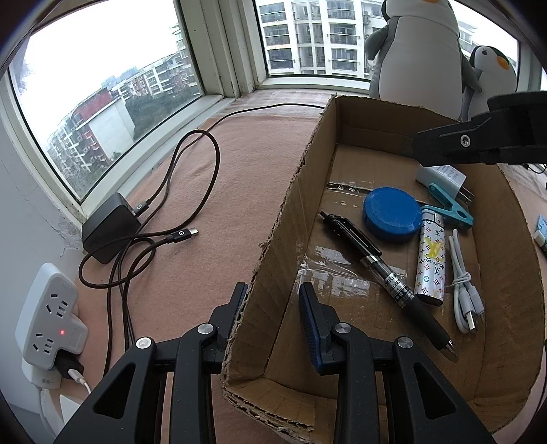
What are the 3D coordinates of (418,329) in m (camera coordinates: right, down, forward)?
(0.091, 0.061, 0.099)

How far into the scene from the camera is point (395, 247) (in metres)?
0.137

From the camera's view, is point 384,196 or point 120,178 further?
point 120,178

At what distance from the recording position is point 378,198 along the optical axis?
0.150 metres

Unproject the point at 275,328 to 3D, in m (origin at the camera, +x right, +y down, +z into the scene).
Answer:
(0.001, 0.054, 0.110)

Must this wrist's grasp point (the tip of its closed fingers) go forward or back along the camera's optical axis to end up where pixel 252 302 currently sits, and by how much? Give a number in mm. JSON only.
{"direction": "back", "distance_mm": 53}

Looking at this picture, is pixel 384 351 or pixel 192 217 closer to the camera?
pixel 384 351

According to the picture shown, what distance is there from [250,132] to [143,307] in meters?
0.261

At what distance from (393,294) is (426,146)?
87 mm

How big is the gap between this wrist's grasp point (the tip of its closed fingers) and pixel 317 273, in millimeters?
31

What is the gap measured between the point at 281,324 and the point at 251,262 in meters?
0.054

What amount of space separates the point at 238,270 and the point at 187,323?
0.183ft

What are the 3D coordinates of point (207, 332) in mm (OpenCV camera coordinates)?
(-26, 39, 73)

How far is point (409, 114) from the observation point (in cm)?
16.4

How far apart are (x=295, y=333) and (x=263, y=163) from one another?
177mm

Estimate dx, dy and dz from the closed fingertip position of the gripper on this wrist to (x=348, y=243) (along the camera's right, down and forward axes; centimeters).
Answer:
(5.4, -2.7, 1.4)

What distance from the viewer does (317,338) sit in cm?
7.5

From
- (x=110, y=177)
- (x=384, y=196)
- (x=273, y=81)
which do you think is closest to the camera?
(x=384, y=196)

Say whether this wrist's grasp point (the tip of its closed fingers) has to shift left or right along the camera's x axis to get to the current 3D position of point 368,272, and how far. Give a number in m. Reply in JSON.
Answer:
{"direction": "right", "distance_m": 0.064}

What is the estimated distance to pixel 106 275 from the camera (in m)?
0.165

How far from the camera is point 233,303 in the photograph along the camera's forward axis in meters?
0.093

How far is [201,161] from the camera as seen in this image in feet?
0.826

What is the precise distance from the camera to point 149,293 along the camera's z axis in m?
0.149

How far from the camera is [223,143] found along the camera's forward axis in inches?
10.65

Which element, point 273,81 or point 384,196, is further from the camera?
point 273,81

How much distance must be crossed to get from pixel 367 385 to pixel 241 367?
0.049 meters

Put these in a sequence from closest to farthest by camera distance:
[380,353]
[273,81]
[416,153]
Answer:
[380,353] < [416,153] < [273,81]
